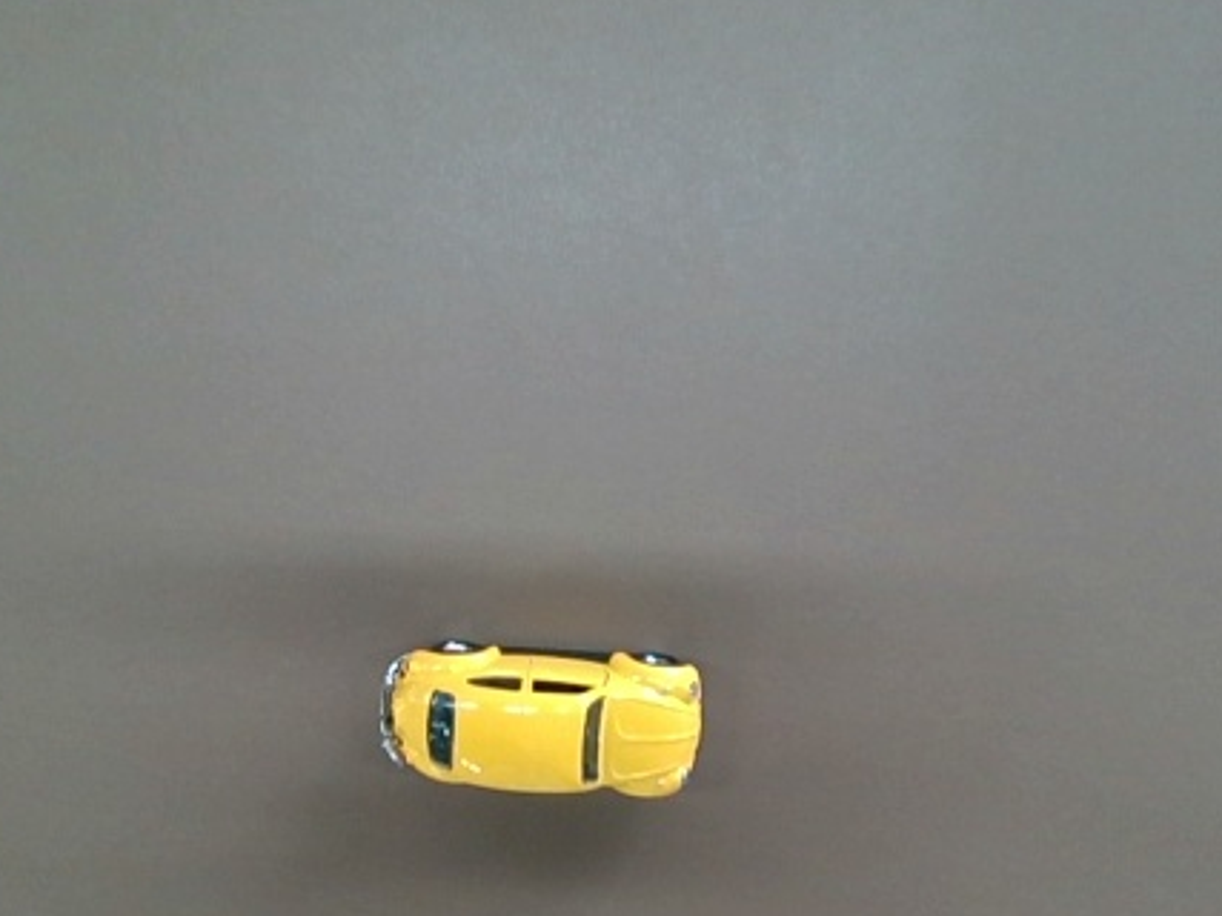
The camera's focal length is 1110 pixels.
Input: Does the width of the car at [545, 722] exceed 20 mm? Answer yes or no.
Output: Yes.
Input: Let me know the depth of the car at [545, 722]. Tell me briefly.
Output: Relative to the camera, the car at [545, 722] sits at a depth of 14.2 in.
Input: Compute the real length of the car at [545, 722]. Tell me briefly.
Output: Based on the photo, the length of the car at [545, 722] is estimated at 4.4 in.
